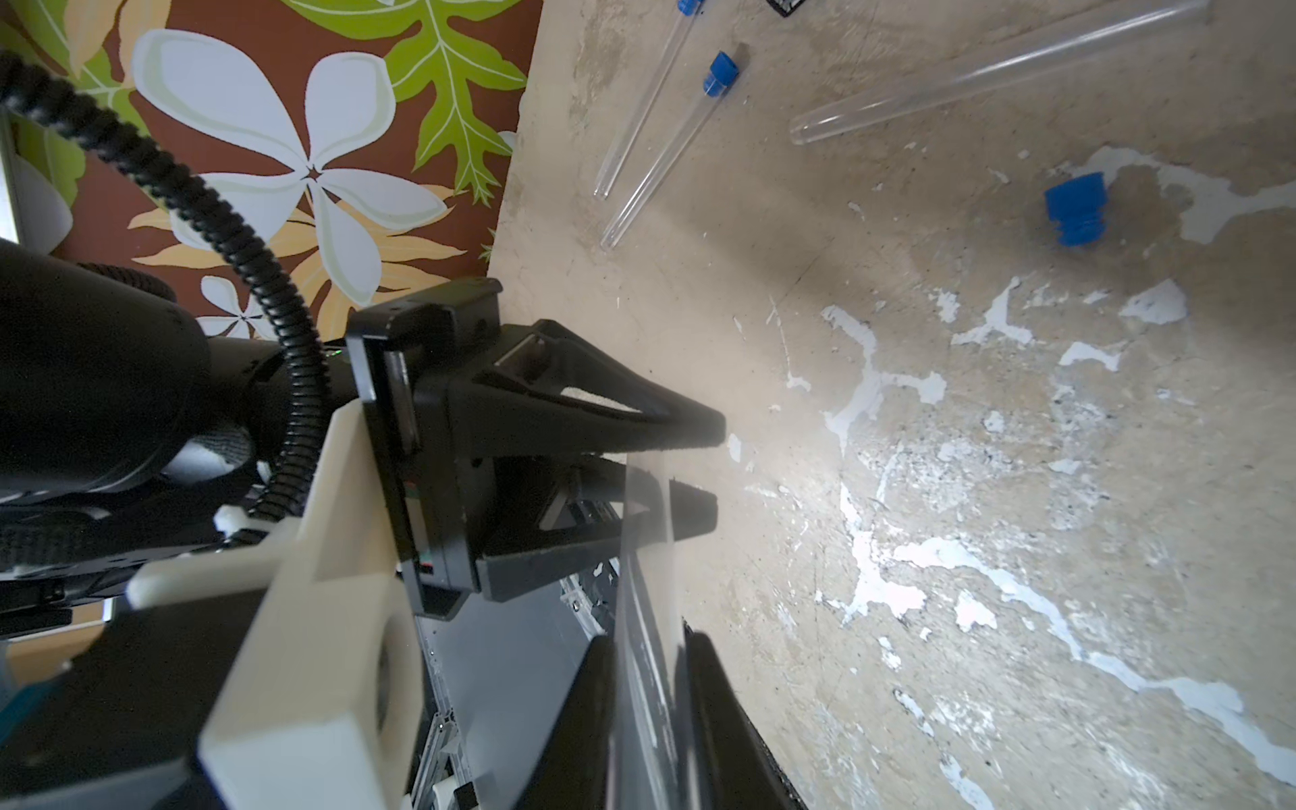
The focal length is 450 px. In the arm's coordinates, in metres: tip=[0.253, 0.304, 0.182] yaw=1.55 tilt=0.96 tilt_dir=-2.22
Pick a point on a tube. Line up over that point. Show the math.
Tube: at (722, 74)
Where the gripper would land: (648, 662)
Error right in the image ≈ -0.107 m (measured in the arm's xy plane; from this camera angle, the point appears right of the landing spot)
Error up in the image ≈ 0.250 m
Image right, in the arm's axes = (cos(yaw), sin(yaw)) = (cos(1.55), sin(1.55)) = (0.021, 1.000)
Image up, in the arm's axes = (-sin(yaw), cos(yaw)) = (-1.000, 0.021)
Move = error right × image right + error up × image up = -0.107 × (0.021, 1.000) + 0.250 × (-1.000, 0.021) = (-0.252, -0.102) m
New position = tip + move = (0.253, 0.304) + (-0.252, -0.102) = (0.001, 0.202) m
Distance to move = √((-0.252)² + (-0.102)²) = 0.272 m
Lined up already (within 0.02 m)? 0.272 ≥ 0.02, so no
